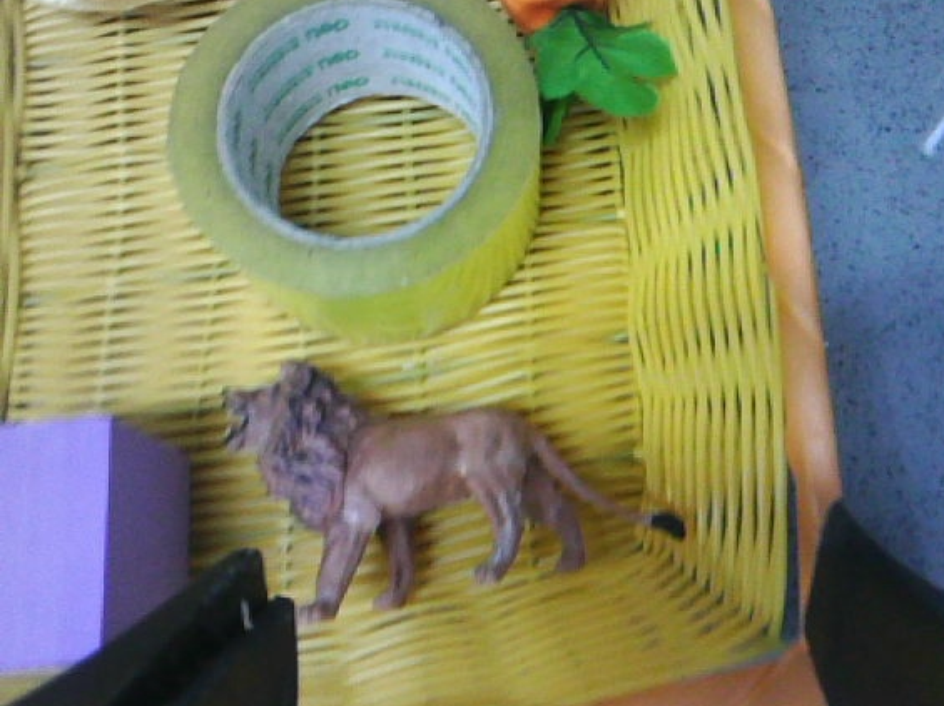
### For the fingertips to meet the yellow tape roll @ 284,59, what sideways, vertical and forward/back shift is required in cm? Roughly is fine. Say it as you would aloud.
left eight centimetres, up seven centimetres, forward nineteen centimetres

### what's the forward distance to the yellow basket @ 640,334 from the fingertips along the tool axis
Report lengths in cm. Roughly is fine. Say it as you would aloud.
seventeen centimetres

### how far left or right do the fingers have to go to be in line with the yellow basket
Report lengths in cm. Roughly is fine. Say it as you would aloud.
right three centimetres

